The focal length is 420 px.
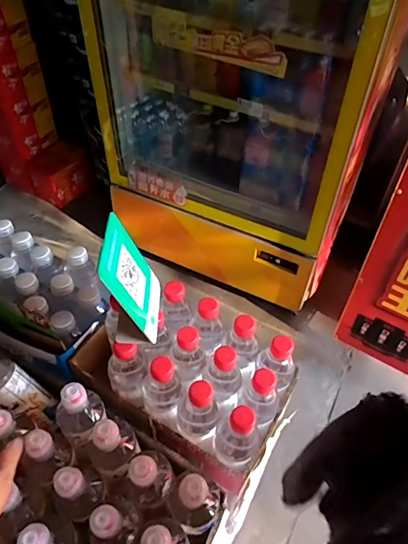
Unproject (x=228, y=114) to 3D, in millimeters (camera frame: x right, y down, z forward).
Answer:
(85, -539, 1427)

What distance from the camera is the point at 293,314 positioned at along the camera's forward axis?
1.795 meters

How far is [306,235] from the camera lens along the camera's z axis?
4.736 ft

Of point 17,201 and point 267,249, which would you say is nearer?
point 267,249

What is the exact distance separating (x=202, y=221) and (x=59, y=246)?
84.9 cm

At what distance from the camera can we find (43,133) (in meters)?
2.239

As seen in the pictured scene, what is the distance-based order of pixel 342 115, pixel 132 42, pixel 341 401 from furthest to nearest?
pixel 132 42, pixel 341 401, pixel 342 115

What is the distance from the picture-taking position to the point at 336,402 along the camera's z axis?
1.555 meters

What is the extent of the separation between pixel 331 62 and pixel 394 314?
105.3cm

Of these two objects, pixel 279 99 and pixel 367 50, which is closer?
pixel 367 50

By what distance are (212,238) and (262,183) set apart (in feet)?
2.339

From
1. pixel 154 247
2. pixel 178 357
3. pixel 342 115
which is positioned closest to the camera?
pixel 178 357

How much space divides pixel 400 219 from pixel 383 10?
50.2cm

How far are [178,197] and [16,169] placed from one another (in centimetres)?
114.7

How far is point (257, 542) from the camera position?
4.278ft

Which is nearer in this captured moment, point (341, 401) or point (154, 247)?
point (341, 401)

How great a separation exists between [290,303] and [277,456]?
22.60 inches

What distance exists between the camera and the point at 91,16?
4.229 feet

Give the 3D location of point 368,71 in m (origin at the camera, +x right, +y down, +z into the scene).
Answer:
(0.405, -0.491, 1.023)

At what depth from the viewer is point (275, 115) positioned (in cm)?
132.4

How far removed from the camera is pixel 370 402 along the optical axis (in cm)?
35.6

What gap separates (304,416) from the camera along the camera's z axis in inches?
60.05

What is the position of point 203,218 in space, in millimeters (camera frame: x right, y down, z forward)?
(-1, -207, 1621)
